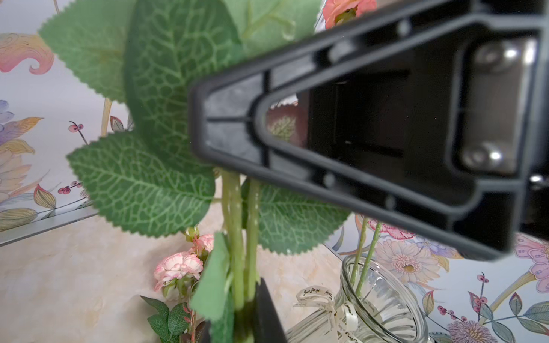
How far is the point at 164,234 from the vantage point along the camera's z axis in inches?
3.00

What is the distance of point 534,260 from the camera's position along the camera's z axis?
1.947 ft

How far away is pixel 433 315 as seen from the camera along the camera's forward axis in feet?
2.304

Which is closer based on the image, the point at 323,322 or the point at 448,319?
the point at 323,322

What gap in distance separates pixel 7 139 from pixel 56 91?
8.2 cm

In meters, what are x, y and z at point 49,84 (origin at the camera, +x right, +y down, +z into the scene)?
(-0.289, -0.103, 0.284)

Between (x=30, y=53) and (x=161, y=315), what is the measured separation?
0.345 m

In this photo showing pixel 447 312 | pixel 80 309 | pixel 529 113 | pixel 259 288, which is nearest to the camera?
pixel 529 113

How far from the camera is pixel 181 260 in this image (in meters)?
0.386

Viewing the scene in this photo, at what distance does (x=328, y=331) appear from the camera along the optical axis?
31.0 centimetres

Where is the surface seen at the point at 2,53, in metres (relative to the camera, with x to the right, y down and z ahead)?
(-0.297, -0.120, 0.233)

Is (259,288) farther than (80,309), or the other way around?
(80,309)

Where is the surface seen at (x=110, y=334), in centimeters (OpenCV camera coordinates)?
(-21.2, 19.6, 31.8)

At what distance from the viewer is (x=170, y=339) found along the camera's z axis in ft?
1.082

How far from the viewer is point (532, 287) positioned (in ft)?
1.977

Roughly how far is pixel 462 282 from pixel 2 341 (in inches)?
32.73

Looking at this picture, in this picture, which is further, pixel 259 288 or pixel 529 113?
pixel 259 288

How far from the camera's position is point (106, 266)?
37.4 cm

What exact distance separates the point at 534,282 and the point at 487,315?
0.371 feet

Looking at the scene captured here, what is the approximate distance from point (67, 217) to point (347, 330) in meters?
0.443

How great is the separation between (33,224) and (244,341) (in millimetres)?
462

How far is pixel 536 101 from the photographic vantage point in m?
0.053

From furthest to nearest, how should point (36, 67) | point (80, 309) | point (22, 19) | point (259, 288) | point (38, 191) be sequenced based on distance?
1. point (38, 191)
2. point (80, 309)
3. point (36, 67)
4. point (22, 19)
5. point (259, 288)
